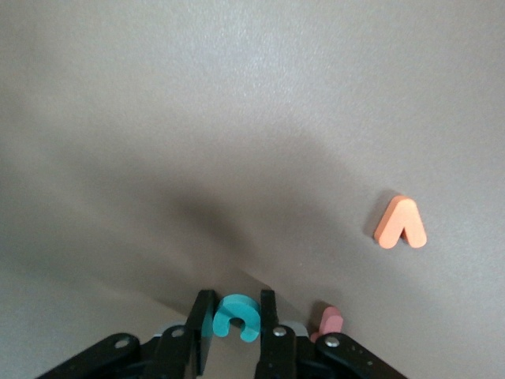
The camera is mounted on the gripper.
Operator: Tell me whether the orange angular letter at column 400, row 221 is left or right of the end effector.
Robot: right
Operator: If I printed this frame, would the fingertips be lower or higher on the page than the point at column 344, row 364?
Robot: higher
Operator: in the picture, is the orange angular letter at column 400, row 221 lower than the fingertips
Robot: no
